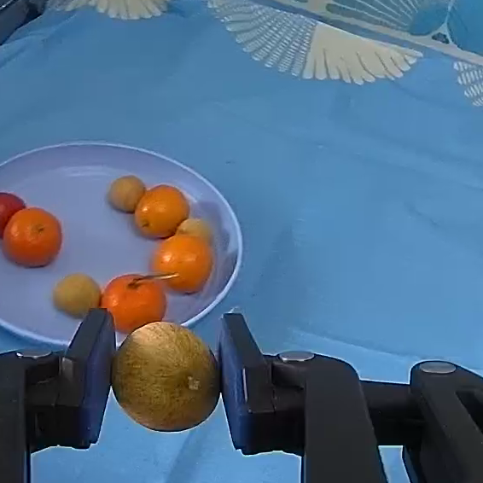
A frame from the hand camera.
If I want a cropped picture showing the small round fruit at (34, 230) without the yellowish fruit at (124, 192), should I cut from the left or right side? Right
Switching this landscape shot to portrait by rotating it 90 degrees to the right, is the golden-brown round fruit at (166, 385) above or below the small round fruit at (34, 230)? Below
